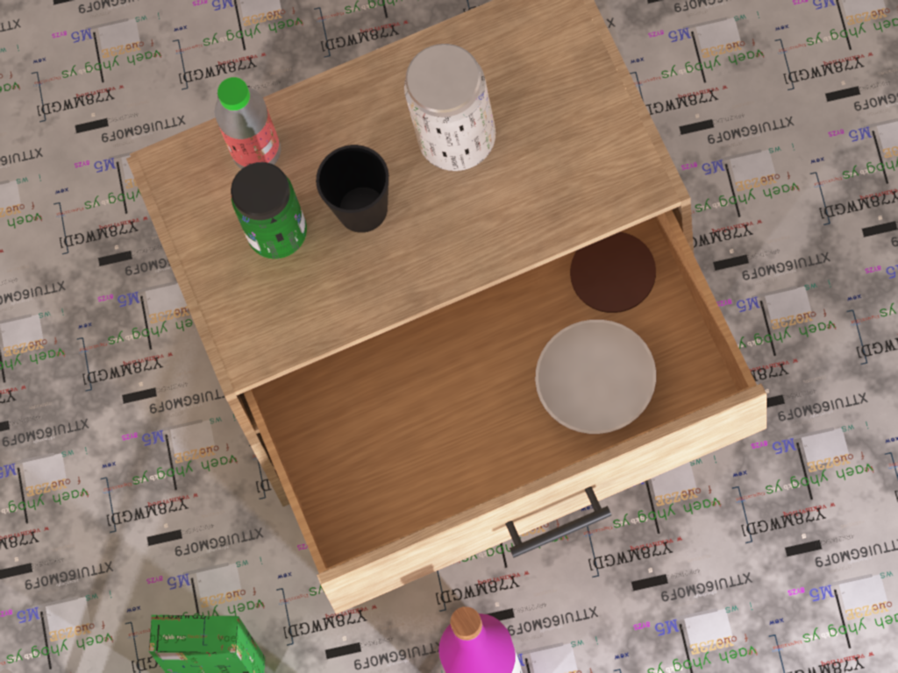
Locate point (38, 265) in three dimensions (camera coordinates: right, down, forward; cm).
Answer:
(-47.2, -8.1, 352.0)

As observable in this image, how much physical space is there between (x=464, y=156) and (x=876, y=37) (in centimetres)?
68.3

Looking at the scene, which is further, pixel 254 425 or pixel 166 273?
pixel 166 273

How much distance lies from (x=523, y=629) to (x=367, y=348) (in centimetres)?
38.1

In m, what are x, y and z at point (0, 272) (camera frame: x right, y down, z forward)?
(-0.515, -0.074, 3.522)

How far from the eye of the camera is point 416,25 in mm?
3575

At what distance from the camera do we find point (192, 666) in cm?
321.9

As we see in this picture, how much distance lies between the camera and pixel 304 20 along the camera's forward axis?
3592mm

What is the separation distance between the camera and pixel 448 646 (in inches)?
122.09

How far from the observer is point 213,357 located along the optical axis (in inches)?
119.90

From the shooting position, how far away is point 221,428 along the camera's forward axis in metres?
3.43

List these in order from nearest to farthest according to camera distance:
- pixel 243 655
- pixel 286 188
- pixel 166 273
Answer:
pixel 286 188 → pixel 243 655 → pixel 166 273

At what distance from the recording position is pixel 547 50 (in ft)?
10.24

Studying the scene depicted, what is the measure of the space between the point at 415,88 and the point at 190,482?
2.154 ft

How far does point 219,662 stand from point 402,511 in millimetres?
269

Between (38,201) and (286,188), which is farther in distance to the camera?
(38,201)

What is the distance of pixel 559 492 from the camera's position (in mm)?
3008
